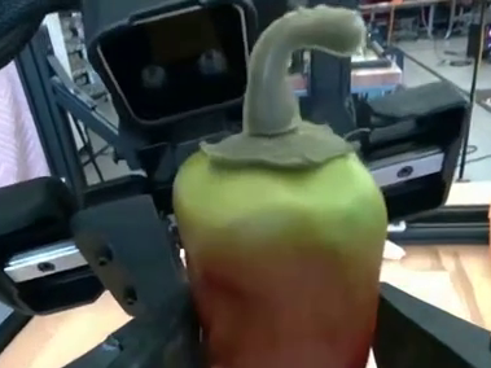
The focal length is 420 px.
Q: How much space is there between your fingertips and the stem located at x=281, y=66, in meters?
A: roughly 0.059 meters
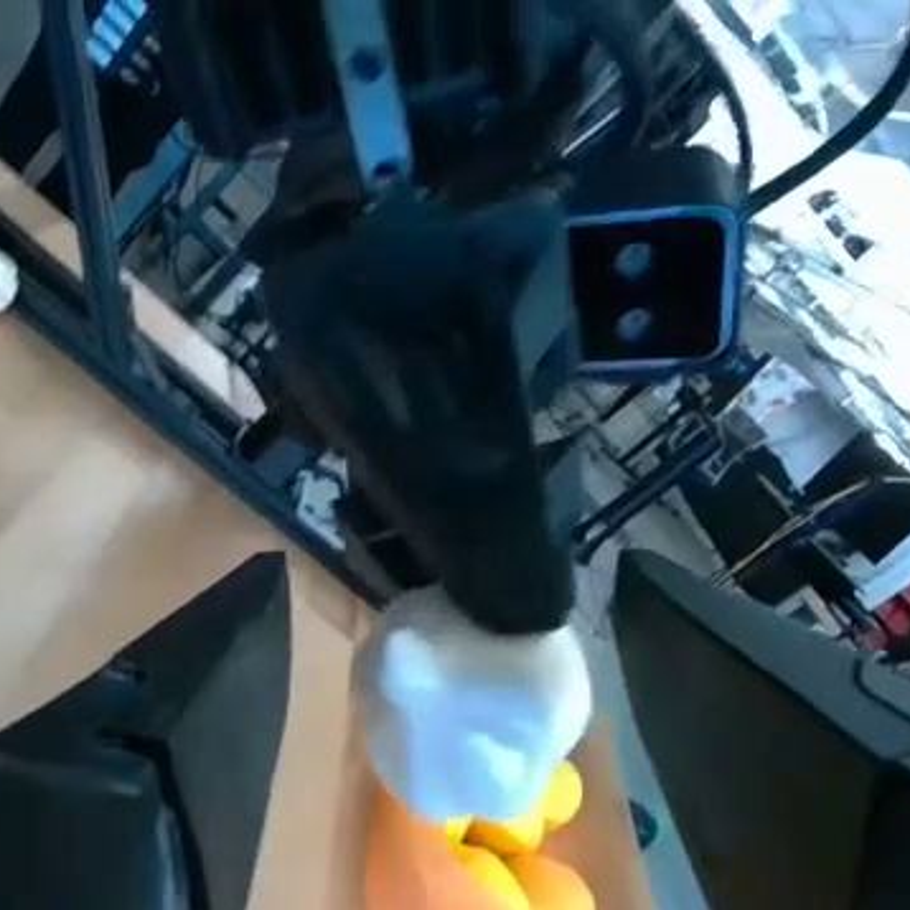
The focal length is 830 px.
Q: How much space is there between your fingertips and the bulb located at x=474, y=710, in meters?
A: roughly 0.023 meters
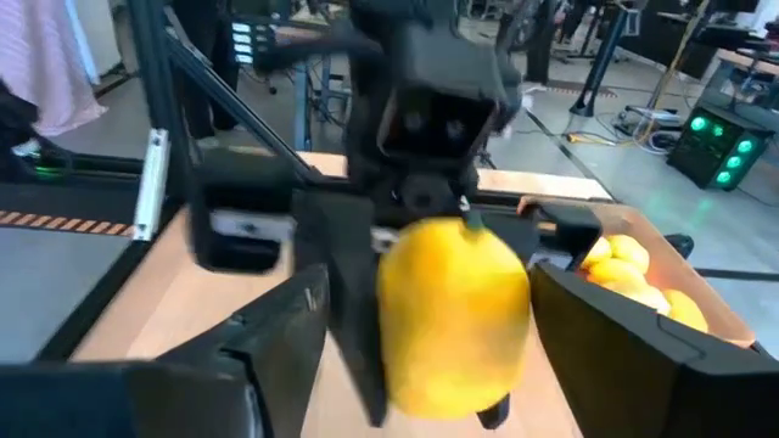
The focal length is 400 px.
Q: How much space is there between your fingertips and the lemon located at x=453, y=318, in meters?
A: roughly 0.014 meters
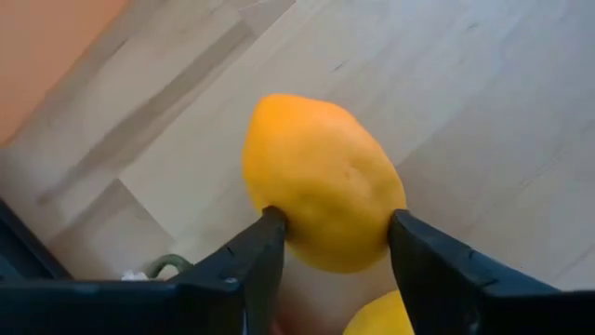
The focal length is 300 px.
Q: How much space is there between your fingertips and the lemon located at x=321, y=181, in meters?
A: roughly 0.018 meters
